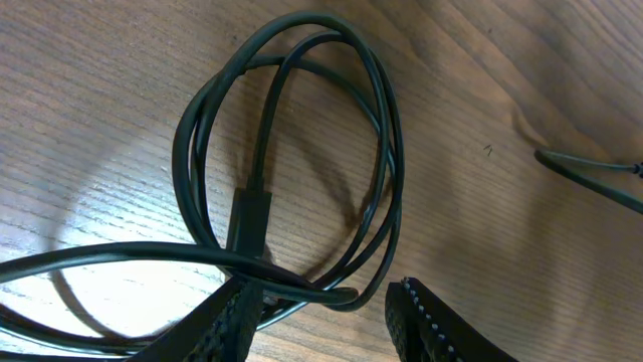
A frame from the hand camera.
> Is it the case that pixel (599, 254) is closer to the camera than pixel (422, 337)? (Y/N)
N
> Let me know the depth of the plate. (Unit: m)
not in the image
> How far from the camera would you say pixel (520, 86) is? (Unit: m)
0.194 m
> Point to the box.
no box visible
> At which pixel can you see a plug, and how far away, in m?
(251, 213), 0.149 m
